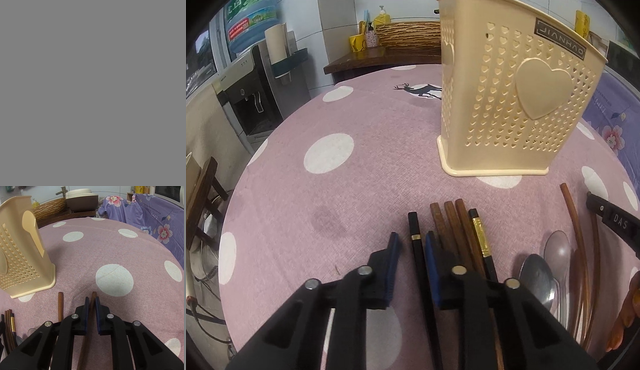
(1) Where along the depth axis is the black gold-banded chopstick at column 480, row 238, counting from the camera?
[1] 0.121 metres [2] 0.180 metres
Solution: [1]
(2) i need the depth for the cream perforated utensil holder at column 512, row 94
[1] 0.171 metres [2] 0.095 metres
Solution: [2]
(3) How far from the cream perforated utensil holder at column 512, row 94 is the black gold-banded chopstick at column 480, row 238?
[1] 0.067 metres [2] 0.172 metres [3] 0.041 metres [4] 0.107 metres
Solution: [4]
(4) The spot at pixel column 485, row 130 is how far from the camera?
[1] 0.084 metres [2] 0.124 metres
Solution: [2]
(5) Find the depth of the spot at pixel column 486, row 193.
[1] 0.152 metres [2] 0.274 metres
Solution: [1]
